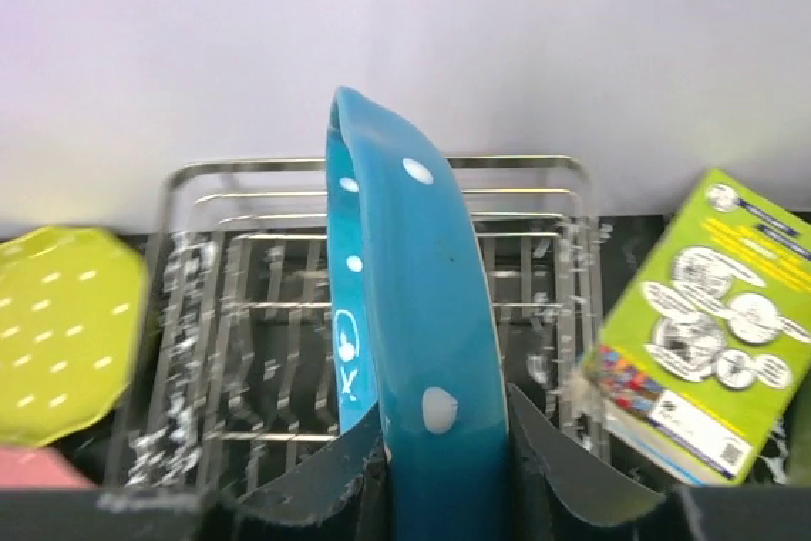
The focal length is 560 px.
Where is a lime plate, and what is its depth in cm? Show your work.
Pixel: (71, 282)
Edges: (73, 229), (73, 432)
Span in pixels = 432 - 229 = 203 px
Physical span ≈ 18.1 cm
Depth = focal length · physical span / span in pixels = 560 · 18.1 / 203 = 49.9 cm
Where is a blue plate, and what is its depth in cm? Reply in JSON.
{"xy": [413, 313], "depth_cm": 10.4}
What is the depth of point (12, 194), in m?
0.44
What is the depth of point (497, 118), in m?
0.36
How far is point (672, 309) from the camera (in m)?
0.39
